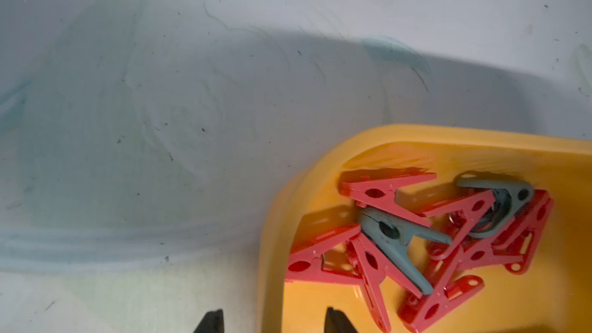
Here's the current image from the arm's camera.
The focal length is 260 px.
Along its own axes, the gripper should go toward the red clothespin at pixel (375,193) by 2.1 in to the right and 0.5 in up.
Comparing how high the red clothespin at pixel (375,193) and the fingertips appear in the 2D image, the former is higher.
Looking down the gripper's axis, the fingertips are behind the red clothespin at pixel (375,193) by 2.2 in.
